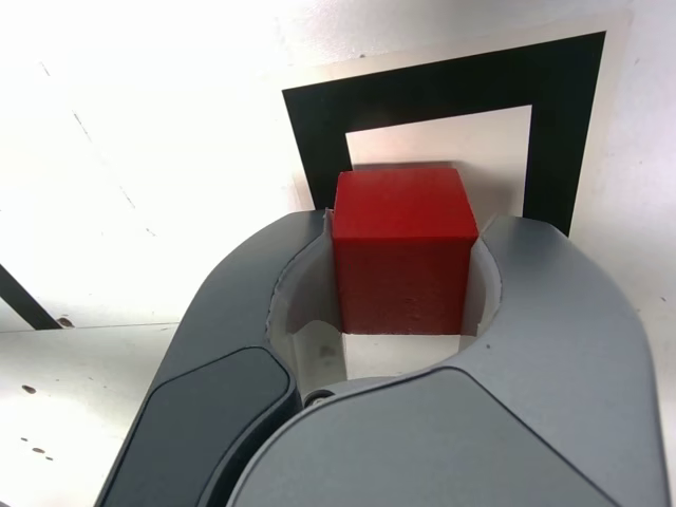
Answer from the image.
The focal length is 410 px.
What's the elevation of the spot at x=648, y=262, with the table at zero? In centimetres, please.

Its height is 0.0cm.

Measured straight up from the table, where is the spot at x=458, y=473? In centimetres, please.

It's 11.6cm up.

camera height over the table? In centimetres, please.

The camera is at 13.8cm.

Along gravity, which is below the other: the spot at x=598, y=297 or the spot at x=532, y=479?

The spot at x=598, y=297 is lower.

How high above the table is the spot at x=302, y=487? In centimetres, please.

It's 11.8cm up.

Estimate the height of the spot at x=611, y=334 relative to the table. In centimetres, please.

It's 9.1cm up.

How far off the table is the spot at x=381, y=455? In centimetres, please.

It's 11.4cm up.

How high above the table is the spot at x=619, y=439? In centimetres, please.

Its height is 11.0cm.

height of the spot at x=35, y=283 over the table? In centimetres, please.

It's 0.0cm up.

